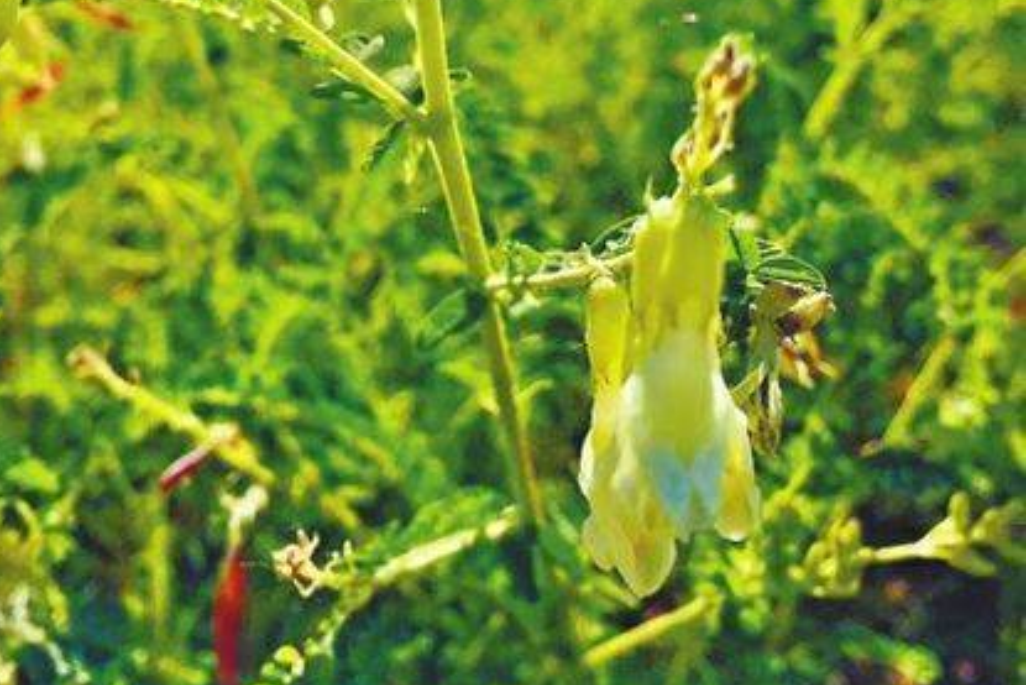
how long the drooping flower at x=663, y=401 is?
Answer:
2.6 cm
Jaw opening for the drooping flower at x=663, y=401?
Answer:
1.0 cm
